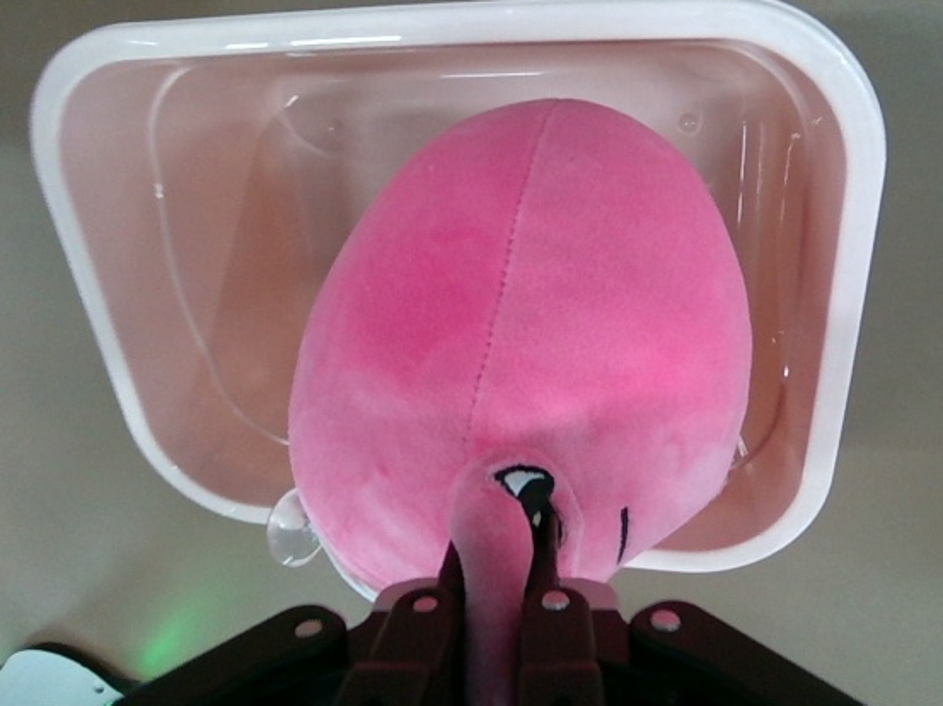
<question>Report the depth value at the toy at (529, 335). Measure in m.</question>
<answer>0.162m.</answer>
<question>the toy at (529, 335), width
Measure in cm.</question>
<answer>14.9cm.</answer>
